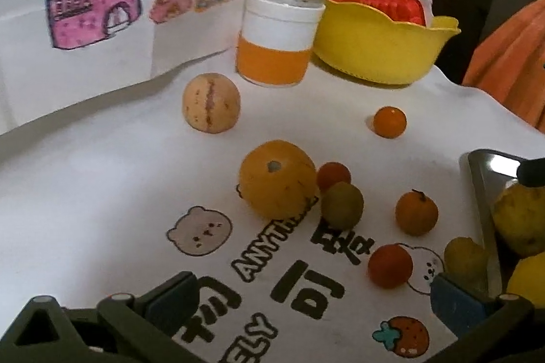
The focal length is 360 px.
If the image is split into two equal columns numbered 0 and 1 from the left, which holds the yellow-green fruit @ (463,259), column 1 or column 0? Column 1
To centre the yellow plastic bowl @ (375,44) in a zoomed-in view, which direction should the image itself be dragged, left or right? Left
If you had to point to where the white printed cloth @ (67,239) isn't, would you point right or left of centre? Right
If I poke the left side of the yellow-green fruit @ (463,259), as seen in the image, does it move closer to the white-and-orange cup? No
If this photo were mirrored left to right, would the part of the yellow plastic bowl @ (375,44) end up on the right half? No
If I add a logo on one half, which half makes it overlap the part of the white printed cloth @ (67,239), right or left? Left
